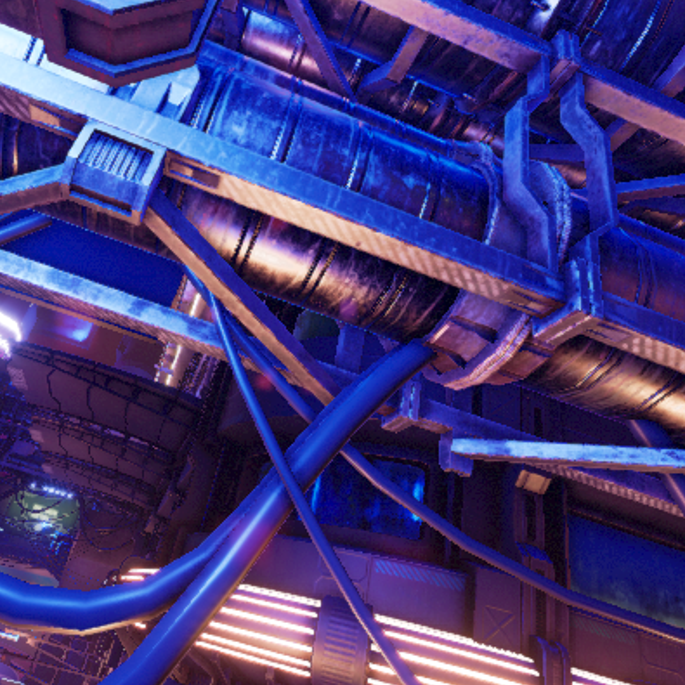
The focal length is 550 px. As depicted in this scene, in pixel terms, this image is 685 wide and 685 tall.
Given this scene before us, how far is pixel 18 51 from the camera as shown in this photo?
2.80 meters

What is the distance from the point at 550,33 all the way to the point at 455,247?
105 inches

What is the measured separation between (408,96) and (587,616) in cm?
648

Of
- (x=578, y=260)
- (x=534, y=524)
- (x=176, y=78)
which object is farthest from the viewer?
(x=534, y=524)

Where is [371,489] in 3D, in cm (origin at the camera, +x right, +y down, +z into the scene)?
(35, 202, 793)

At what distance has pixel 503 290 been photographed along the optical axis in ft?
10.2

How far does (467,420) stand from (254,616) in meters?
3.38

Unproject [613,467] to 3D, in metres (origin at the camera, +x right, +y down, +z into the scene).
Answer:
(1.94, 0.90, 4.44)

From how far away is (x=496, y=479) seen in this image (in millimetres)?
7818

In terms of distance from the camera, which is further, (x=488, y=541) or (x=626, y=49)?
(x=488, y=541)

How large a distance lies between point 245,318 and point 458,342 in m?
1.43

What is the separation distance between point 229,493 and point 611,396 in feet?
21.6

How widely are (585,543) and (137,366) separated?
6231 centimetres

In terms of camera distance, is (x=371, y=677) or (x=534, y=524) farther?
(x=534, y=524)

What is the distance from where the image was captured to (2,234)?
3.83m

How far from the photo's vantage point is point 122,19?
1.79 meters

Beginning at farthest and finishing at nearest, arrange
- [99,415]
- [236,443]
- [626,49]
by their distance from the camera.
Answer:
[99,415] → [236,443] → [626,49]

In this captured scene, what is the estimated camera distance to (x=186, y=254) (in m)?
2.91

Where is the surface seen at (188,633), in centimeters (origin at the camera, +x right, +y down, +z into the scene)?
(-76, 139, 267)

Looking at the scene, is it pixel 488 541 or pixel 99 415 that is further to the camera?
pixel 99 415

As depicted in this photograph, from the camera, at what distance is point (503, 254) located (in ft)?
10.2

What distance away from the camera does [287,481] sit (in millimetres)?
3081

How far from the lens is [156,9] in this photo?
184cm
